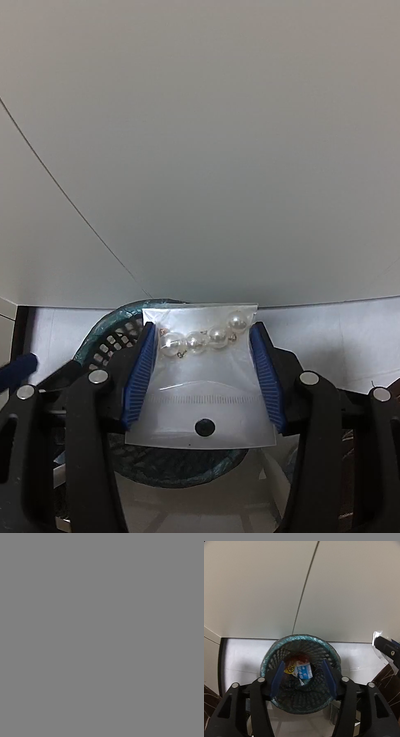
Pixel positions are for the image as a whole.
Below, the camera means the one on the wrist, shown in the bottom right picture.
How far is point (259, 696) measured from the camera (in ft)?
0.184

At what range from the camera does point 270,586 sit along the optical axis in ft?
0.488

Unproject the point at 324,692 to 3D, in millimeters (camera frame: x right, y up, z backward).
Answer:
(90, -218, -326)

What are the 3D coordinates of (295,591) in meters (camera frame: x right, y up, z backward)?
(-0.013, 0.094, -0.166)

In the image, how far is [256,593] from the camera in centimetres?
16.2

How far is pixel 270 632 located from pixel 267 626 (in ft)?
0.183

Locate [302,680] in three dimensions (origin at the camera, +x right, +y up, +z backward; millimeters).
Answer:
(0, -232, -480)

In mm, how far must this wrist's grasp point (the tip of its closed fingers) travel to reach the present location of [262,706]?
87

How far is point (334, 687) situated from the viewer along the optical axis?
0.071 m

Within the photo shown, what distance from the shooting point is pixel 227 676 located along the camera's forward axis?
423 mm

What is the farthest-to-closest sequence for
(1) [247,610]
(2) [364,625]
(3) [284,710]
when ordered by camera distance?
(2) [364,625], (3) [284,710], (1) [247,610]

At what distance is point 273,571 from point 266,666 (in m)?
0.265

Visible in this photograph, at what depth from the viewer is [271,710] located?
0.433 metres

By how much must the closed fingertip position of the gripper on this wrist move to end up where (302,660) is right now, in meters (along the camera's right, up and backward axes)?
(0.003, -0.078, -0.352)

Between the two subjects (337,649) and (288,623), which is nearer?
(288,623)

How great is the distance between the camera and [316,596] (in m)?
0.178

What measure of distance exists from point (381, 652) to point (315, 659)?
1.150ft

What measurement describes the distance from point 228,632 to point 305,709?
46.2 centimetres

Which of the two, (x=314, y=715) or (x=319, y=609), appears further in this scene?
(x=314, y=715)

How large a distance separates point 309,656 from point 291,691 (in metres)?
0.201

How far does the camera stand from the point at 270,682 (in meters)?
0.077

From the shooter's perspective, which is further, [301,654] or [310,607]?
[301,654]

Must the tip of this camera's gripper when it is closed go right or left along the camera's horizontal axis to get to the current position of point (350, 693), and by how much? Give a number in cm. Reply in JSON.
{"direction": "right", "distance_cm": 3.7}

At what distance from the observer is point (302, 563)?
10.5cm

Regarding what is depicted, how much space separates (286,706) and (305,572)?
0.361m

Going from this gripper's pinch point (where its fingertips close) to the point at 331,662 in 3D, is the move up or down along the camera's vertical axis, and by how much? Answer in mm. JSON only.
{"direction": "down", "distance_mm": 57}

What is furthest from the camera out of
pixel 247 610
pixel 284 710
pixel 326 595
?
pixel 284 710
